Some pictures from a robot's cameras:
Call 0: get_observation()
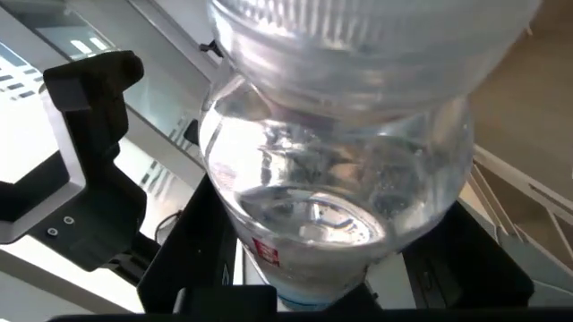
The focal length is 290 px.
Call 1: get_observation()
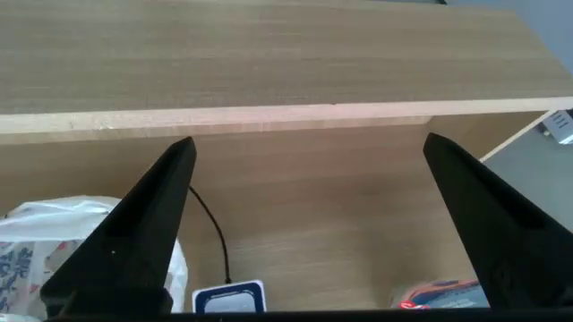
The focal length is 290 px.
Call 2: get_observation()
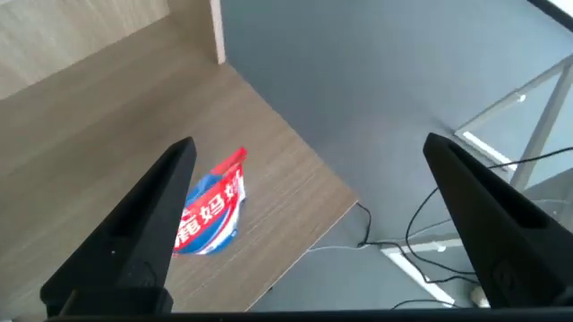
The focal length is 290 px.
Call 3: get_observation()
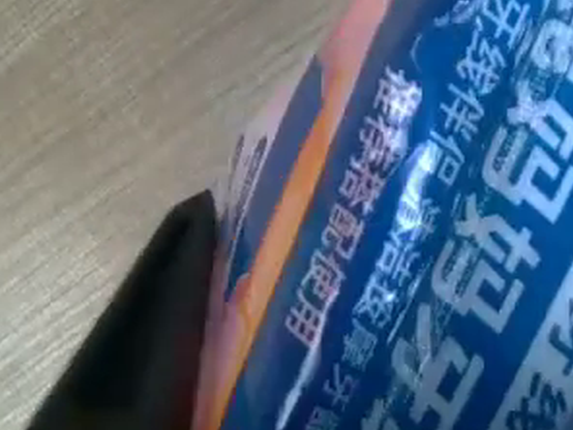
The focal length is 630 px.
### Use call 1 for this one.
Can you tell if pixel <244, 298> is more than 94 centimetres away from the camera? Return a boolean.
false

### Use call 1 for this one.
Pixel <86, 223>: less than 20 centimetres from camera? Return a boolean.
false

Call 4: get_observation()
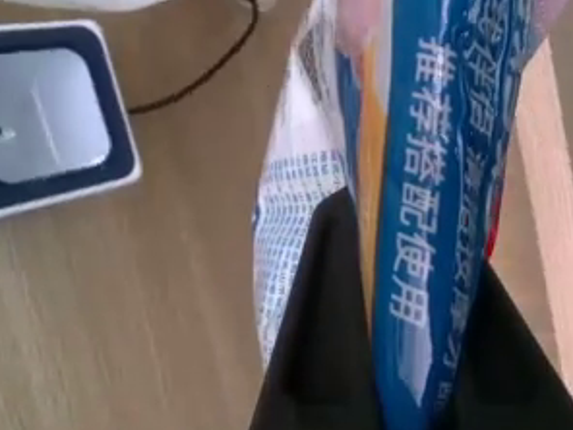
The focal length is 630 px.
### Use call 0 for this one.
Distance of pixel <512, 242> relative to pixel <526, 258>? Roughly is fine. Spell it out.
six centimetres

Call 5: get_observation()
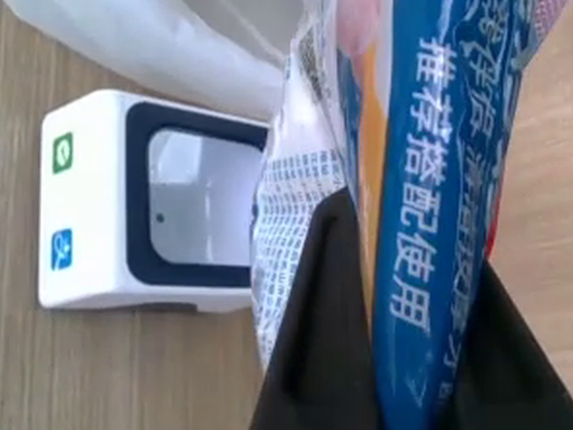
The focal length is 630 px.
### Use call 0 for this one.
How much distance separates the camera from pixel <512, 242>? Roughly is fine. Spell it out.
eighty-nine centimetres

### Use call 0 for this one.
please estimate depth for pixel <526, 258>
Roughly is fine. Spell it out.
eighty-seven centimetres

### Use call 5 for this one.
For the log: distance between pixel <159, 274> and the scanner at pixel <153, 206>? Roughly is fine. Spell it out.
three centimetres

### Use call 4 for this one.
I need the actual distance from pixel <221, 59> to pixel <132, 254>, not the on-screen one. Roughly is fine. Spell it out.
seventeen centimetres

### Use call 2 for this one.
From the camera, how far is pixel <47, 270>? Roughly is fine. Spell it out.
thirty-eight centimetres

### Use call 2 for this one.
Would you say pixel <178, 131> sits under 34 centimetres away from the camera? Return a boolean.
false

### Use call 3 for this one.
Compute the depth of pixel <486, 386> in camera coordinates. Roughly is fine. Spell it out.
seven centimetres

